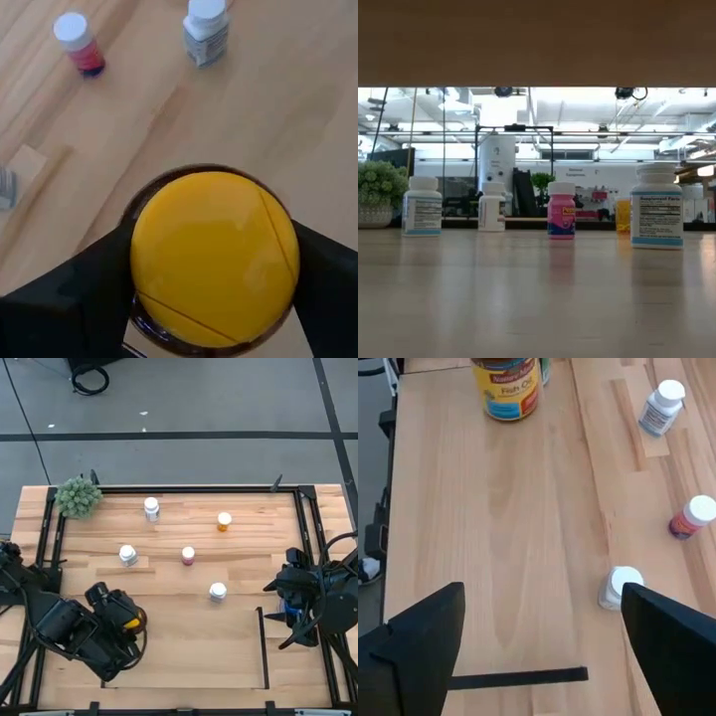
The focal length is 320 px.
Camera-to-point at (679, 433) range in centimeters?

57.7 cm

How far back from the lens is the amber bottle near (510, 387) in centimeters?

35.1 cm

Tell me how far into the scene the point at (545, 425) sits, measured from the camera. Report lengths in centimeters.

40.3 cm

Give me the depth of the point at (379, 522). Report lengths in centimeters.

47.0 cm

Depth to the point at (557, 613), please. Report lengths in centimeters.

32.4 cm

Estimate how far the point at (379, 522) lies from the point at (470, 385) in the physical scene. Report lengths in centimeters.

23.9 cm

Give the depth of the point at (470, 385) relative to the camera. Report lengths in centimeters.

42.8 cm

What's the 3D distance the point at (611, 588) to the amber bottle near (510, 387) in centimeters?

26.4 cm

